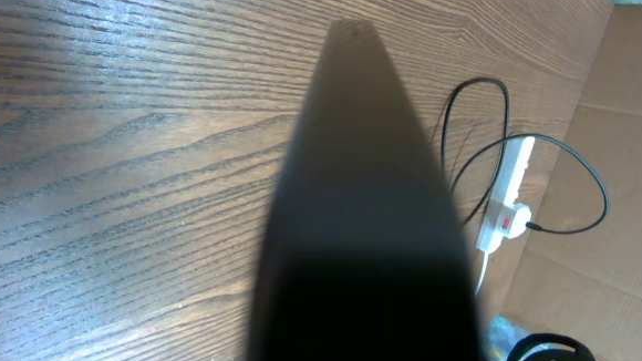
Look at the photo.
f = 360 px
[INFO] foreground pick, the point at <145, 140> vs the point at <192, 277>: the point at <145, 140>
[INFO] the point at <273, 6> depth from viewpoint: 0.206 metres
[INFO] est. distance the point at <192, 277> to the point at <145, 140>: 0.094 metres
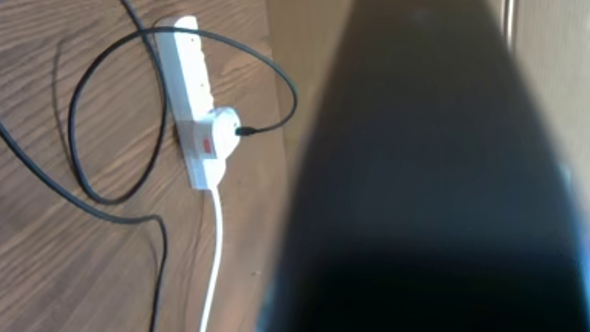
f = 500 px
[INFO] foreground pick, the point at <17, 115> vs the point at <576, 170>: the point at <17, 115>
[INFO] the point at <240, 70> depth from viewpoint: 0.790 metres
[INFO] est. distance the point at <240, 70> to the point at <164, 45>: 0.245 metres
